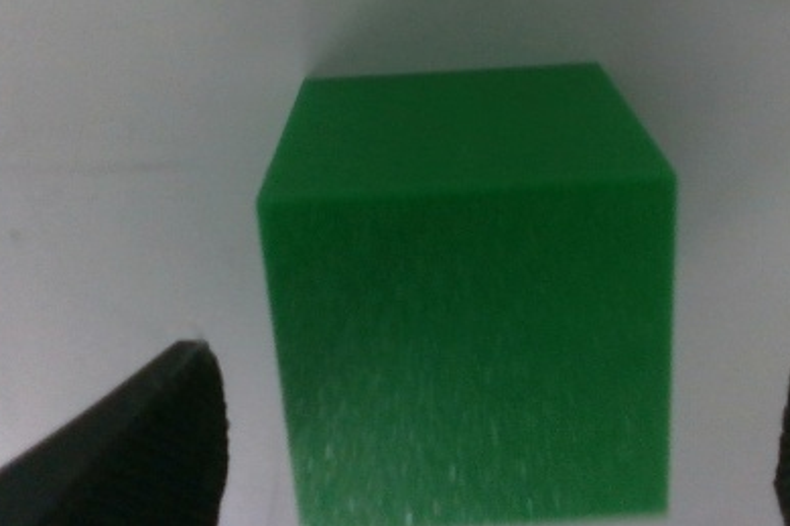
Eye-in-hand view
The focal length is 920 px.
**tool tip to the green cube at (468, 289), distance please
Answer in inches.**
Approximately 0.9 in.

